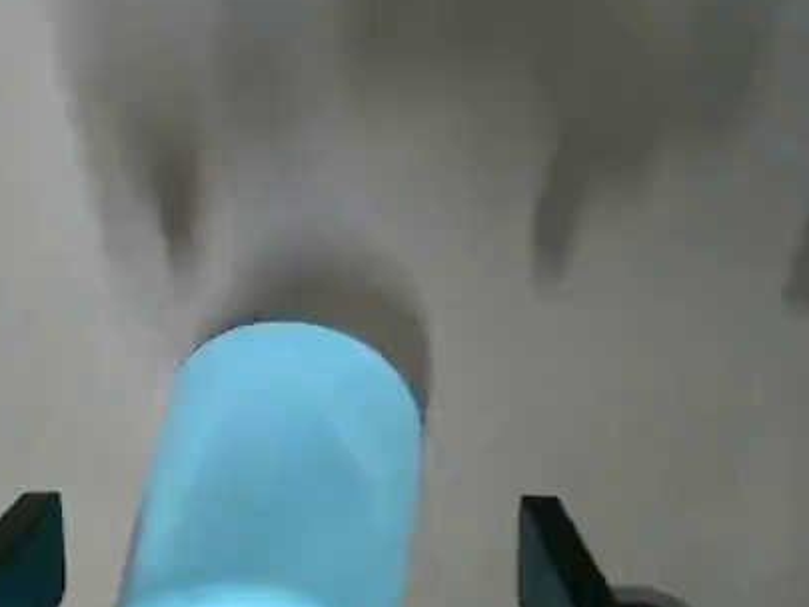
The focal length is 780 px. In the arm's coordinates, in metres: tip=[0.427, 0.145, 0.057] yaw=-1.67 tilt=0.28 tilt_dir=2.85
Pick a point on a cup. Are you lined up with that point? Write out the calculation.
Cup: at (274, 506)
Going straight down, the gripper lands at: (296, 507)
Error right in the image ≈ -0.004 m
Error up in the image ≈ 0.003 m
Image right, in the arm's axes = (cos(yaw), sin(yaw)) = (cos(-1.67), sin(-1.67)) = (-0.099, -0.995)
Image up, in the arm's axes = (-sin(yaw), cos(yaw)) = (0.995, -0.099)
Move = error right × image right + error up × image up = -0.004 × (-0.099, -0.995) + 0.003 × (0.995, -0.099) = (0.003, 0.004) m
Target = tip + move = (0.427, 0.145) + (0.003, 0.004) = (0.430, 0.149) m
Length of the move = √(0.003² + 0.004²) = 0.005 m
Lined up (within 0.02 m)? 0.005 < 0.02, so yes
